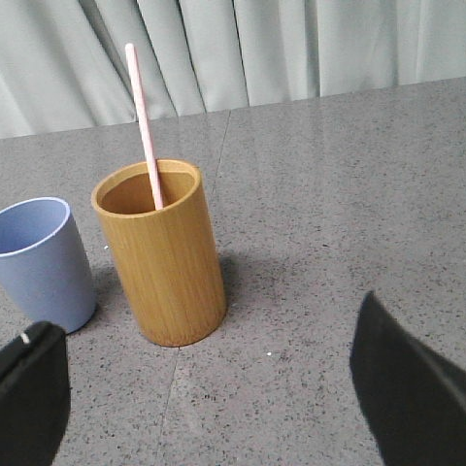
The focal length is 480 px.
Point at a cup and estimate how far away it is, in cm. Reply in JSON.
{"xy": [58, 283], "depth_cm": 38.3}
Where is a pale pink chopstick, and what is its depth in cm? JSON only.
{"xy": [129, 49], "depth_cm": 36.1}
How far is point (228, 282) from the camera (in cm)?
43.8
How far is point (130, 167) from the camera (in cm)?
37.9
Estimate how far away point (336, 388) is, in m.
0.33
